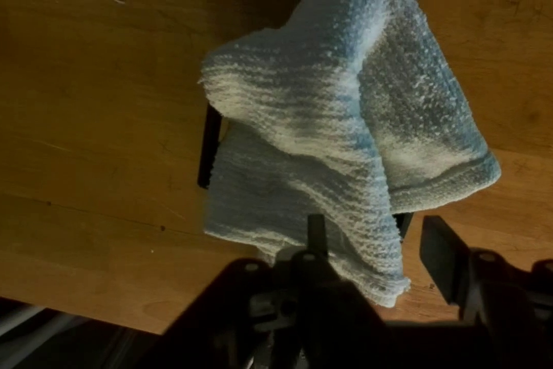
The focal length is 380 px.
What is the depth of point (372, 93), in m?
0.19
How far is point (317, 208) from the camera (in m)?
0.20
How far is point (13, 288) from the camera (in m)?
0.48
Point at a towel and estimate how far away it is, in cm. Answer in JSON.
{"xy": [354, 145], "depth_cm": 17.4}
